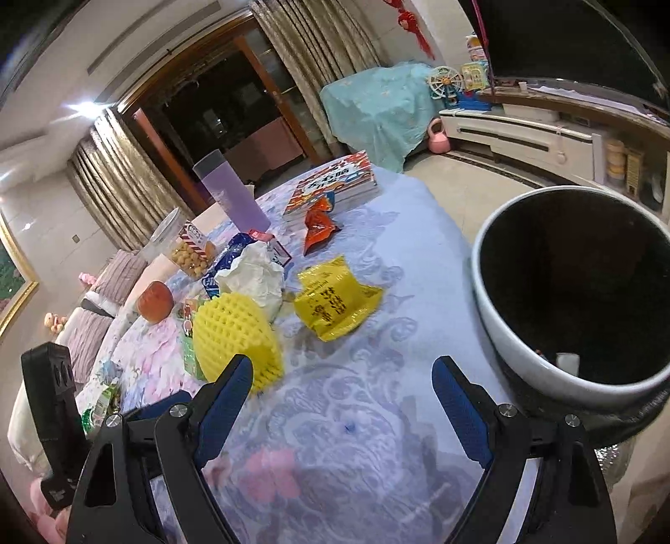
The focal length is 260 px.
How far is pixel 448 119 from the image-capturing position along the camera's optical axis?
4.412ft

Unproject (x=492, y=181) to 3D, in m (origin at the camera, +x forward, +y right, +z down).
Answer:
(1.107, 0.801, -0.559)

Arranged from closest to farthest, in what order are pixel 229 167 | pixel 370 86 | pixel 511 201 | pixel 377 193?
pixel 511 201
pixel 377 193
pixel 229 167
pixel 370 86

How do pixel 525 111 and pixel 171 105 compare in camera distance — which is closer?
pixel 525 111

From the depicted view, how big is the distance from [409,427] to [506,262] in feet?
0.533

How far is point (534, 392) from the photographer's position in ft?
0.341

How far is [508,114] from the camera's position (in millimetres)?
876

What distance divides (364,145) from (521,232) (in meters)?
1.872

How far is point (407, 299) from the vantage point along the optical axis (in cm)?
19.5

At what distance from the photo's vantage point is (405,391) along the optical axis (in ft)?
0.492

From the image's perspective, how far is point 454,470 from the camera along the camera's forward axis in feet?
0.329

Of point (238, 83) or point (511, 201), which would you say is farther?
point (238, 83)

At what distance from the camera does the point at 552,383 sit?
8.9 centimetres

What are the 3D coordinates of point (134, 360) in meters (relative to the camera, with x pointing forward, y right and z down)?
(0.405, -0.442, 0.157)

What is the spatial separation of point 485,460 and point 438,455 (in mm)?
70

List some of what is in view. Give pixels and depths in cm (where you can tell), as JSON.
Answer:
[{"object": "white trash bin", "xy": [524, 335]}, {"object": "yellow wrapper", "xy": [335, 301], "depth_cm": 18.8}, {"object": "orange snack packet", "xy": [318, 224], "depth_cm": 34.3}, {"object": "yellow foam fruit net", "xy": [235, 335]}]

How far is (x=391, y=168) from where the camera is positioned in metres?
1.638

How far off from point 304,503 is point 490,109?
169.1cm
